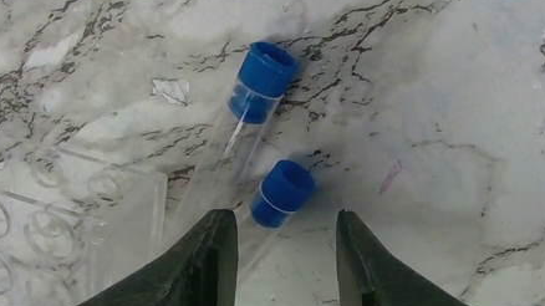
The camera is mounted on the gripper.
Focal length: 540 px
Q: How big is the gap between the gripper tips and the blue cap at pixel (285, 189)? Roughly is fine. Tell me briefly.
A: Measured from the fingertips, the blue cap at pixel (285, 189) is 1 cm away.
